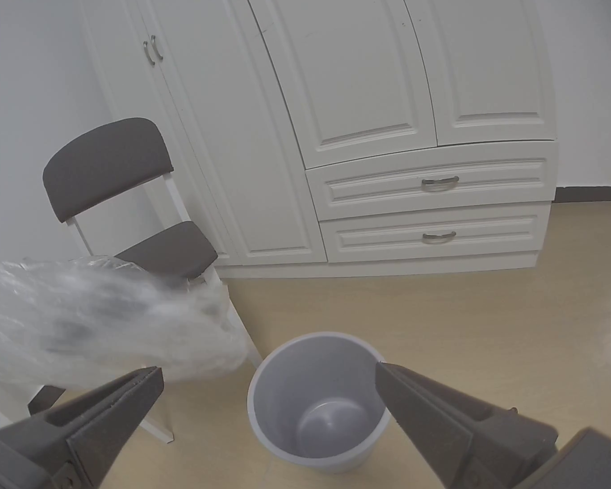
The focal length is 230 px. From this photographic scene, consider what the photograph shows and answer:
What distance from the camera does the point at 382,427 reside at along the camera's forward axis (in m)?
0.248

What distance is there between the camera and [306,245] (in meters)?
0.886

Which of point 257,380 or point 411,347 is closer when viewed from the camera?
point 257,380

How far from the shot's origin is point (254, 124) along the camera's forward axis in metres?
0.685

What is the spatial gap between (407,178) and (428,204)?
0.341 ft

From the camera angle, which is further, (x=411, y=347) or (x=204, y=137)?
(x=204, y=137)

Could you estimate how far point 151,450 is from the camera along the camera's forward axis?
0.404 m

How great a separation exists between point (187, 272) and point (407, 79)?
2.266ft

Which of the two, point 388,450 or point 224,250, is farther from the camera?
point 224,250

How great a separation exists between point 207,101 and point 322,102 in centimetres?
38.6

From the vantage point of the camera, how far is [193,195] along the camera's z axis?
0.890 meters

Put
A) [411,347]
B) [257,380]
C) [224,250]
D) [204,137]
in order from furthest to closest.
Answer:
1. [224,250]
2. [204,137]
3. [411,347]
4. [257,380]

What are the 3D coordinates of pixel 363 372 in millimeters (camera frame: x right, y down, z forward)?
(114, 233, 396)

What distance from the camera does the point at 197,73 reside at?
614mm

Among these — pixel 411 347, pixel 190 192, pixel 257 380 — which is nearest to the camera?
pixel 257 380

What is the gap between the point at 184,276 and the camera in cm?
34.0

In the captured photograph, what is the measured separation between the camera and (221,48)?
0.560 m

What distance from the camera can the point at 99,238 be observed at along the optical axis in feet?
2.831

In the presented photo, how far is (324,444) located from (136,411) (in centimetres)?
54.5

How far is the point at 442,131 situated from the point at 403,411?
27.79 inches

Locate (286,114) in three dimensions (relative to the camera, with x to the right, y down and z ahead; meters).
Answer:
(-0.047, -0.390, 0.648)

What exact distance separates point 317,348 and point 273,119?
0.643 meters

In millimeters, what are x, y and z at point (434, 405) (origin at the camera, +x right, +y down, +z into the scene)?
(41, 47, 57)
